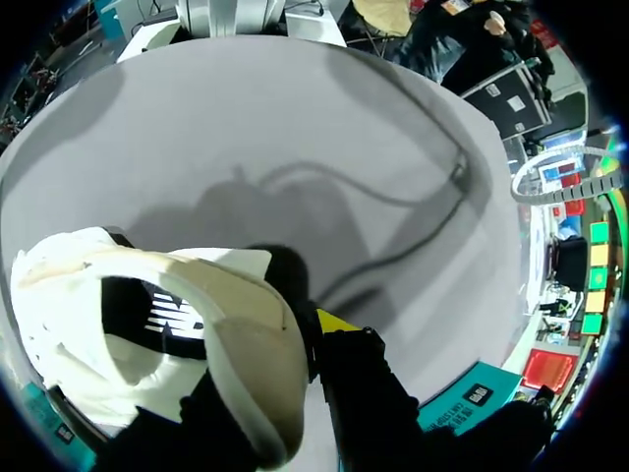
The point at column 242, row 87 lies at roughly 0.18 meters from the camera.
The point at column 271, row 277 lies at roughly 0.18 meters from the camera.
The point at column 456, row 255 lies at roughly 0.26 meters from the camera.
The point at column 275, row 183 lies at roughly 0.19 meters from the camera.
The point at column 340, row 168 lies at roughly 0.21 meters from the camera.
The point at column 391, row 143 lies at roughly 0.23 meters from the camera.
